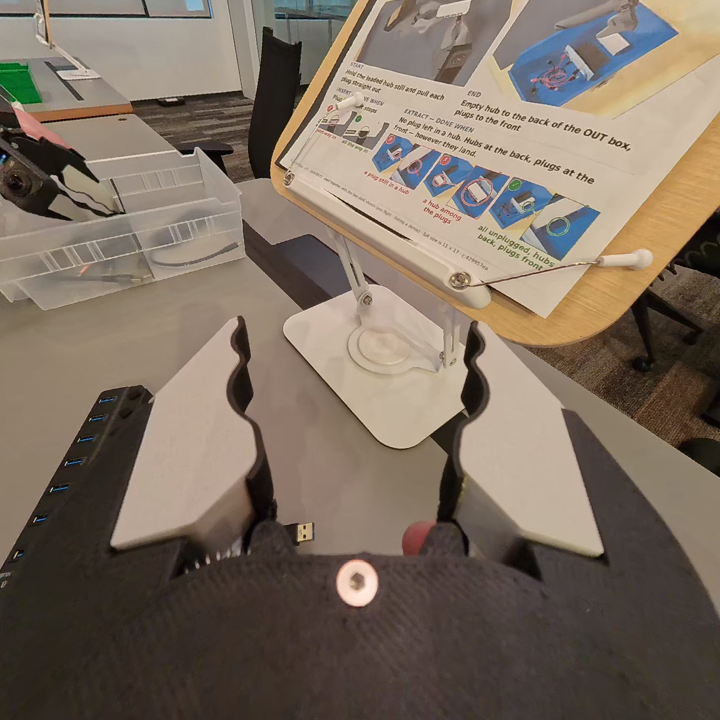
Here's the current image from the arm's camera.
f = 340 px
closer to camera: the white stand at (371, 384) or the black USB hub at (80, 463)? black USB hub
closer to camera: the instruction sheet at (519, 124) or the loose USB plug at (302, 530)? instruction sheet
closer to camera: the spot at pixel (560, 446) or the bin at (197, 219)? spot at pixel (560, 446)
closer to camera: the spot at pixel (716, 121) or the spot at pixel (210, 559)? spot at pixel (210, 559)
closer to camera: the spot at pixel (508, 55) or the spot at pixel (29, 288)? spot at pixel (508, 55)
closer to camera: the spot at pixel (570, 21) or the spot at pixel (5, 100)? spot at pixel (570, 21)
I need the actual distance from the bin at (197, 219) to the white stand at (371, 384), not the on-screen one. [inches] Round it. 13
